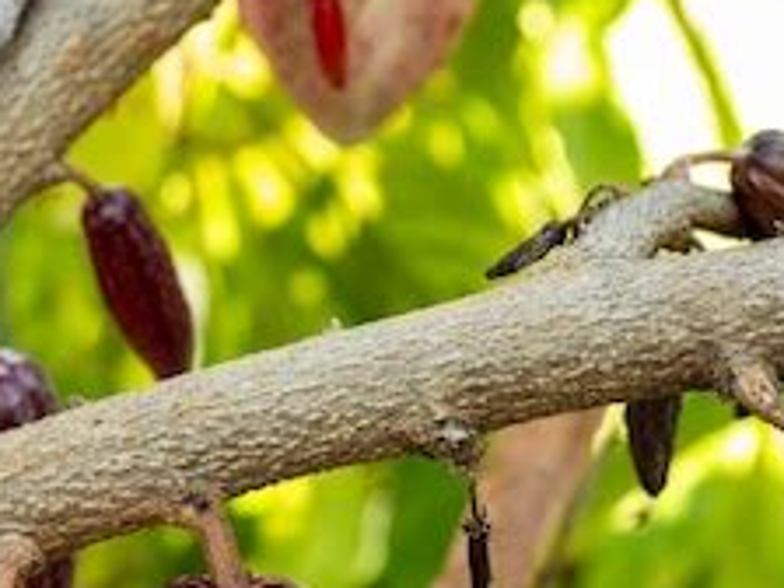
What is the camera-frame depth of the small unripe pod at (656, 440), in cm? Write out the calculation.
Edges: (666, 395), (650, 498)
True size across the line of sight ≈ 2.6 cm
Apparent size = √((666 − 650)² + (498 − 395)²) = 104 px
Focal length ≈ 2560 px
Distance = focal length × true size ÷ apparent size = 2560 × 2.6 ÷ 104 = 64.0 cm
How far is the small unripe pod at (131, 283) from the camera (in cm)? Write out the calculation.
Edges: (102, 186), (171, 379)
True size across the line of sight ≈ 6.2 cm
Apparent size = √((171 − 102)² + (379 − 186)²) = 205 px
Distance = focal length × true size ÷ apparent size = 2560 × 6.2 ÷ 205 = 77.4 cm
